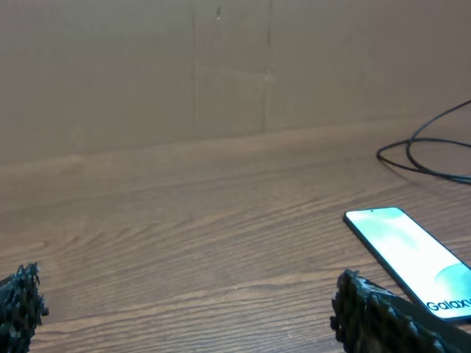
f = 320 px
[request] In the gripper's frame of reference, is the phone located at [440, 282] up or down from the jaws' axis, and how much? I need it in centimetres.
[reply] It's 15.0 centimetres down in the gripper's frame.
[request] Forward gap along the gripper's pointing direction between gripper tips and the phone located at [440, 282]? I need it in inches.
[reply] That'd be 6.1 inches.
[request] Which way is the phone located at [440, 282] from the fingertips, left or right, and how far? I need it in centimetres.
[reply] Maybe 23.7 centimetres right.
